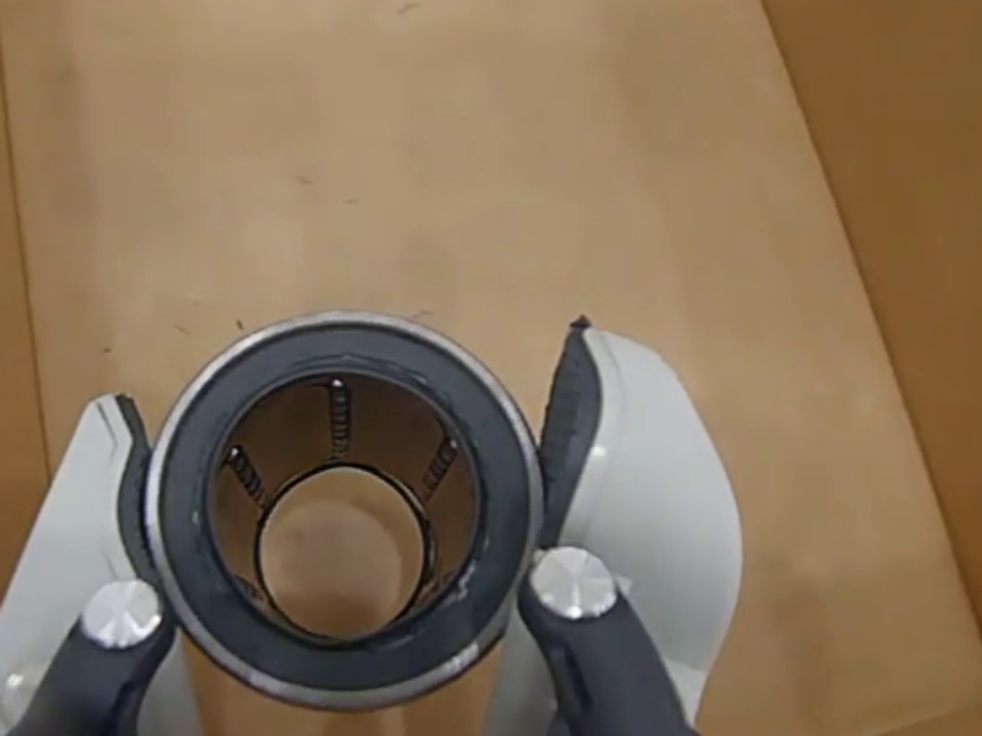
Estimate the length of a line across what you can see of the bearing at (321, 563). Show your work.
Physical size ≈ 5.0 cm
Edges: (271, 698), (410, 326)
Apparent size = √((410 - 271)² + (698 - 326)²) = 397 px
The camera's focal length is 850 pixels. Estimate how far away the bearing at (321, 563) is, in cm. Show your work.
Depth = focal length × physical size / apparent size = 850 × 5.0 / 397 = 10.7 cm
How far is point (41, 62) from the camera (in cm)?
22.1
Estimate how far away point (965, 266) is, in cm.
16.9
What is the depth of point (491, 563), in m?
0.106
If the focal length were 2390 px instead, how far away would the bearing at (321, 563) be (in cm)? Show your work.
Depth = focal length × physical size / apparent size = 2390 × 5.0 / 397 = 30.1 cm
